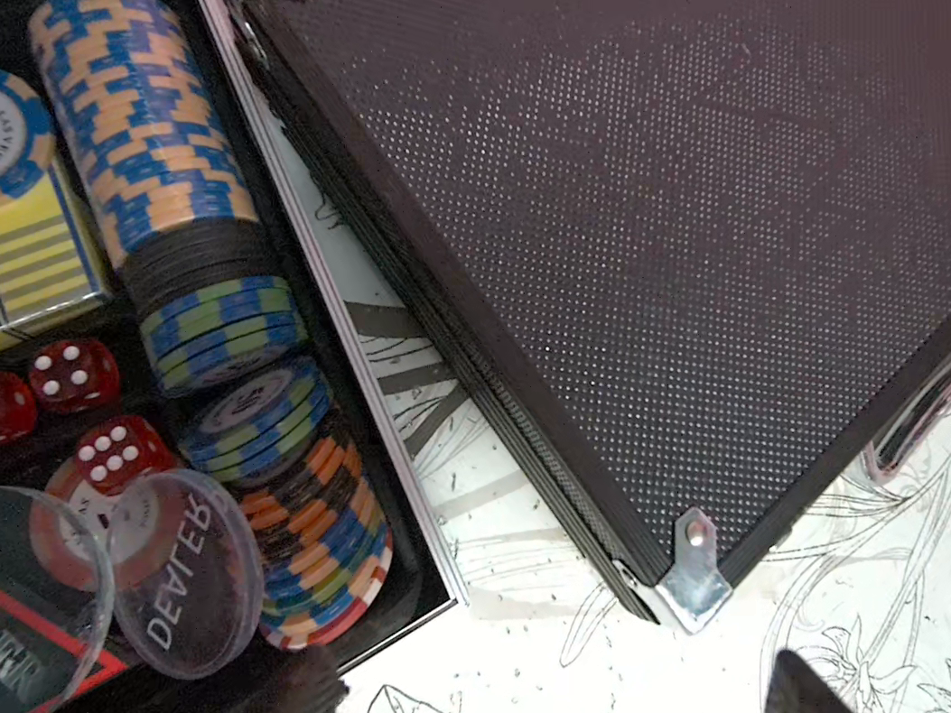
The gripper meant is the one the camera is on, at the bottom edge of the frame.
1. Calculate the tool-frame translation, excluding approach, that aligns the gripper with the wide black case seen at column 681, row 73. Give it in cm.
3.8 cm to the right, 7.3 cm up.
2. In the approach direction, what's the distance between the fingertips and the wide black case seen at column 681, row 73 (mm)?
~131 mm.
